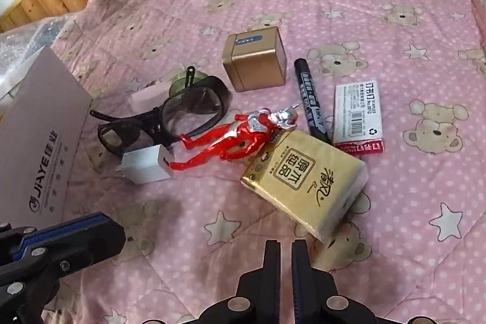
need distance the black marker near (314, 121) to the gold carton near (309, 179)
around 0.070 m

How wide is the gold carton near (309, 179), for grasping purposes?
around 0.052 m

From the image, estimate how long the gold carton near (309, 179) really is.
around 0.074 m

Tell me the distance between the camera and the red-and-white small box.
around 0.209 m

